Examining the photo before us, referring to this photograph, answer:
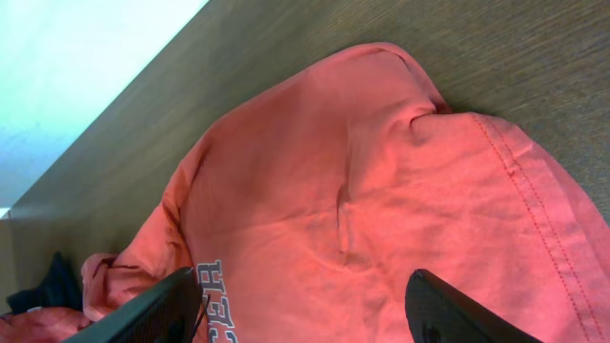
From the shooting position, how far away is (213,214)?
35.7 cm

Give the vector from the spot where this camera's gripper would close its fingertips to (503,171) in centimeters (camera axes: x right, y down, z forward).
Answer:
(12.0, -3.5, 8.7)

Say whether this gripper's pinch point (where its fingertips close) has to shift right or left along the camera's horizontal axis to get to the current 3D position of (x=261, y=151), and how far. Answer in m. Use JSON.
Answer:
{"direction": "left", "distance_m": 0.040}

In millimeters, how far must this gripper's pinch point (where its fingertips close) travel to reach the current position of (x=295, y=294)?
212

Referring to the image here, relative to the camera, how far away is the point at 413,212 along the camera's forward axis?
220 mm

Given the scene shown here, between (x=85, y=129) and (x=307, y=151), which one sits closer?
(x=307, y=151)

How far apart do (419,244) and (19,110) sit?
0.591 meters

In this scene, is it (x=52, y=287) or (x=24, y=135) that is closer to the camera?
(x=24, y=135)

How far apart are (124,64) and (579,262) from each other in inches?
20.53

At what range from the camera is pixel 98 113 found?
21.00 inches

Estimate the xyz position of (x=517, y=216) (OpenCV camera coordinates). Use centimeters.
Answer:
(13.1, 2.8, 18.7)

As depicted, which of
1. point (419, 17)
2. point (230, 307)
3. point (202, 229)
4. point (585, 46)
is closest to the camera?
point (585, 46)

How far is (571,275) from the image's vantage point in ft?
0.582

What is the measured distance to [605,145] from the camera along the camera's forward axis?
170 mm

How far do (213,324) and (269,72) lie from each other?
0.291 metres

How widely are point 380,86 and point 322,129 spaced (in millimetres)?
64

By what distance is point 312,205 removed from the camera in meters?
0.279

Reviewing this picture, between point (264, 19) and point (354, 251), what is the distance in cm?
24.1

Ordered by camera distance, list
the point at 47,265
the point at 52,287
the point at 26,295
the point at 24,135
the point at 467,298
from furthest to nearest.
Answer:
the point at 47,265, the point at 26,295, the point at 52,287, the point at 24,135, the point at 467,298

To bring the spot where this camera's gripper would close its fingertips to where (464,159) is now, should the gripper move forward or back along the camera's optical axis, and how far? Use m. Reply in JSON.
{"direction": "forward", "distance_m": 0.095}

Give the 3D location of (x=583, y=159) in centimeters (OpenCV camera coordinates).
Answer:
(16.0, -0.6, 17.5)

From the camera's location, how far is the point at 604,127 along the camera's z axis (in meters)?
0.170

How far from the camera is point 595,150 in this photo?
172 millimetres

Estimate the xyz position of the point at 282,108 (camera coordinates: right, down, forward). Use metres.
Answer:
(-0.019, -0.059, 0.293)

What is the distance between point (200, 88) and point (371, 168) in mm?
246

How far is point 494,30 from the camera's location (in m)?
0.199

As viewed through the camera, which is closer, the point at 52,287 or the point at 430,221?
the point at 430,221
